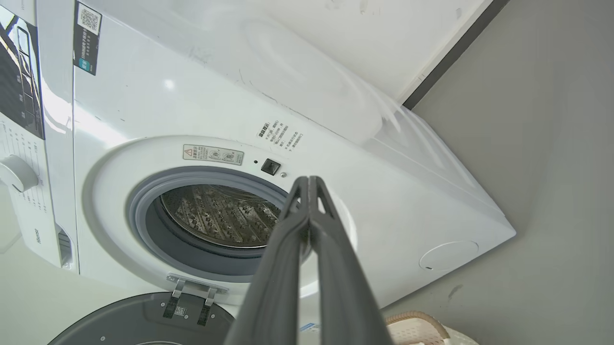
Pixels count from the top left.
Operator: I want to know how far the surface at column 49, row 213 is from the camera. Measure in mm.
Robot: 389 millimeters.
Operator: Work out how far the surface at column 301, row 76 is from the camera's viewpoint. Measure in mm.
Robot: 383 millimeters.
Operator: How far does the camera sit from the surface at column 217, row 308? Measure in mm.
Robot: 549 millimeters.
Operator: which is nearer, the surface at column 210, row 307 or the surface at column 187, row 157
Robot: The surface at column 187, row 157.
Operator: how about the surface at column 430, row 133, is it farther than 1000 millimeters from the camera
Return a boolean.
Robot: False
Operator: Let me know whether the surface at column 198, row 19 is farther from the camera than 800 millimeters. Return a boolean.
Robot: False
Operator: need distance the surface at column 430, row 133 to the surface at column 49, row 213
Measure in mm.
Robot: 878 millimeters.
